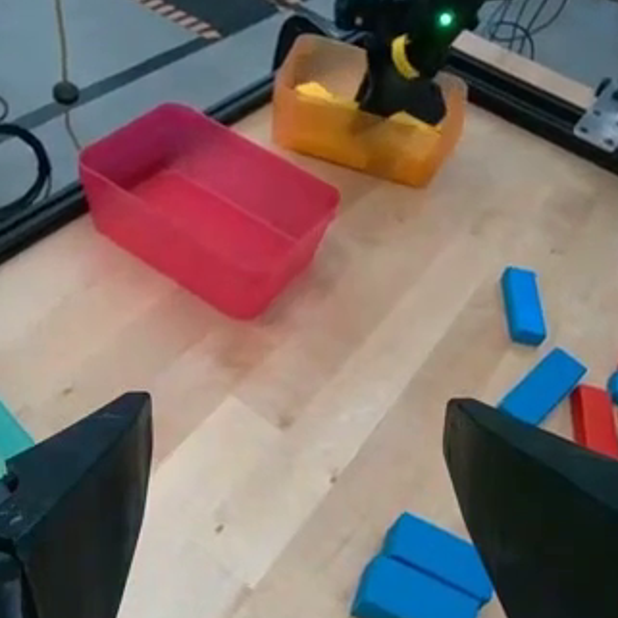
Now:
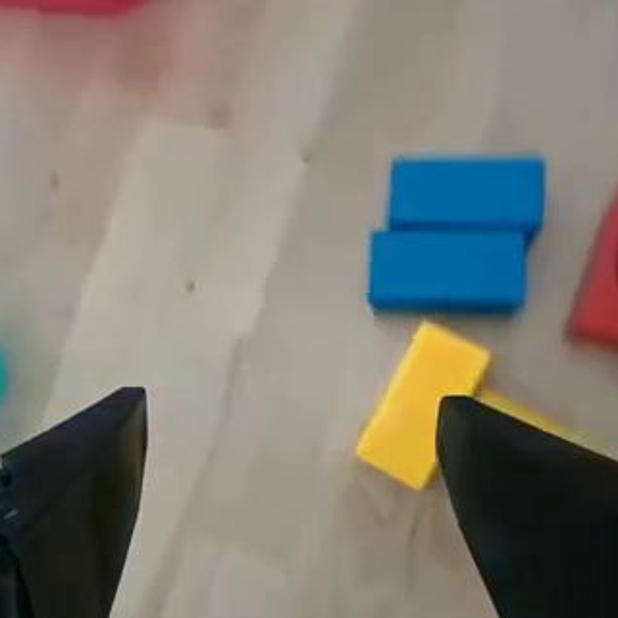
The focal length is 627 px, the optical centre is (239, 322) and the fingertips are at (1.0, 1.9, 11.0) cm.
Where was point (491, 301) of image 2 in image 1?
out of view
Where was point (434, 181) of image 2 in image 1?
[425, 536]
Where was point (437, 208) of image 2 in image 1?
[425, 558]
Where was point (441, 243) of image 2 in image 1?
[422, 583]
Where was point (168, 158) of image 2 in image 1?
[236, 429]
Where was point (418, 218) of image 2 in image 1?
[408, 558]
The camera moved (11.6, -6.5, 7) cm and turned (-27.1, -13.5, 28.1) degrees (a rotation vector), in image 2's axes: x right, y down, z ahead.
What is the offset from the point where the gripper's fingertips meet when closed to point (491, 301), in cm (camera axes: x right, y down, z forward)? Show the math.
In image 1: out of view, so can't triangulate
Depth by eye ≈ 24.3 cm
Right of the camera = (x − centre x) × depth ÷ focal length = (491 − 239) × 24.3 ÷ 627 = 9.8 cm
Down from the camera = (y − centre y) × depth ÷ focal length = (301 − 322) × 24.3 ÷ 627 = -0.8 cm
From the fingertips = (right, down, depth) − fingertips = (9.8, -0.8, 24.3) − (1.0, 1.9, 11.0) = (8.8, -2.7, 13.3) cm
If I closed now, would that point be between the fingertips? no
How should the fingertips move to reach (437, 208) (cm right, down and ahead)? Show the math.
In image 1: (425, 558)
Lens distortion: small
With the camera's turn undone = (425, 558) rotated by (27.1, 13.5, -28.1) degrees = (616, 107)
Shift in x = 616 − 437 = 179 px
Pixels from centre = 616 − 239 = 377 px
Depth = (focal length × move right − pixels from centre × move ahead) ÷ shift = (627 × 11.6 − 377 × 7) ÷ 179 = (7273.2 − 2639) ÷ 179 = 4634.2 ÷ 179 = 25.9 cm
Right of the camera = (x − centre x) × depth ÷ focal length = (437 − 239) × 25.9 ÷ 627 = 8.2 cm
Down from the camera = (y − centre y) × depth ÷ focal length = (208 − 322) × 25.9 ÷ 627 = -4.7 cm
From the fingertips = (right, down, depth) − fingertips = (8.2, -4.7, 25.9) − (1.0, 1.9, 11.0) = (7.2, -6.6, 14.9) cm
If I closed now, would that point be between the fingertips? no
